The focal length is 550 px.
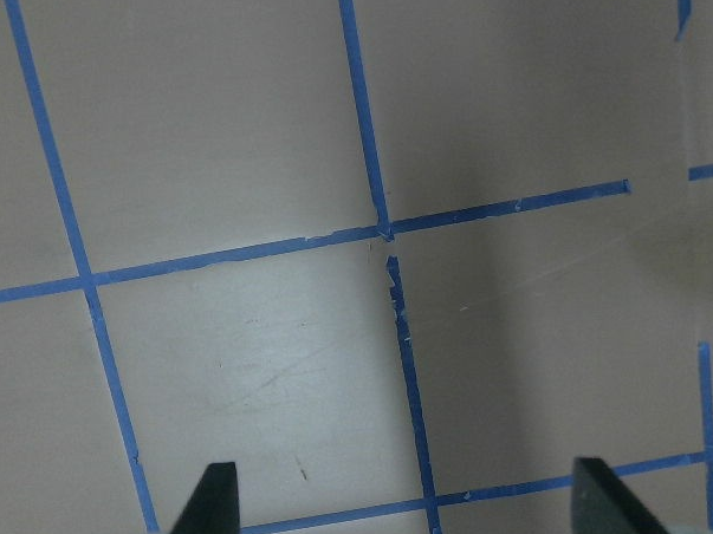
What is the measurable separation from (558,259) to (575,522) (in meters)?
0.315

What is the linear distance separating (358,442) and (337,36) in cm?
32.1

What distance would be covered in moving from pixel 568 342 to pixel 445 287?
0.110 metres

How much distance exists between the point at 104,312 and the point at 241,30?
0.797ft

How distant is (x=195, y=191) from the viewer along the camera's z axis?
423mm

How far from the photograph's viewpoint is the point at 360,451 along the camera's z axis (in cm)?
45.9

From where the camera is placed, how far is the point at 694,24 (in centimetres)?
40.1

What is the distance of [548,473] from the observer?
0.462m

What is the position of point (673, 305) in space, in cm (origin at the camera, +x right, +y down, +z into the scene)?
(25.4, 3.1, 43.7)

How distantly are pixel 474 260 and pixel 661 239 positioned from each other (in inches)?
5.77

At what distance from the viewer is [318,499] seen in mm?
467

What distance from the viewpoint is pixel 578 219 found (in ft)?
1.396

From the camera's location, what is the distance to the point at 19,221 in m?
0.427

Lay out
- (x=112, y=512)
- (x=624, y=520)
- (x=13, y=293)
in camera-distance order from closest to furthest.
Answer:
(x=624, y=520)
(x=13, y=293)
(x=112, y=512)

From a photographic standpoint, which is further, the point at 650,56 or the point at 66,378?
the point at 66,378

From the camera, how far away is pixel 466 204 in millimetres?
424

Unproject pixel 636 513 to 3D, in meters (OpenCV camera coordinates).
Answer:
(0.059, 0.052, 0.114)

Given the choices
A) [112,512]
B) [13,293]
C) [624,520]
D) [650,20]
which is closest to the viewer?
[624,520]

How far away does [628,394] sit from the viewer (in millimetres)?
450

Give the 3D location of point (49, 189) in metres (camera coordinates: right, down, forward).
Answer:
(-0.236, -0.059, 0.422)

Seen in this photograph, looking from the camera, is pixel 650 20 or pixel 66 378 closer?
pixel 650 20

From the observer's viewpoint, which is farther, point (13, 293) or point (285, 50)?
point (13, 293)

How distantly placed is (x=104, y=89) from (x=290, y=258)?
0.609 feet
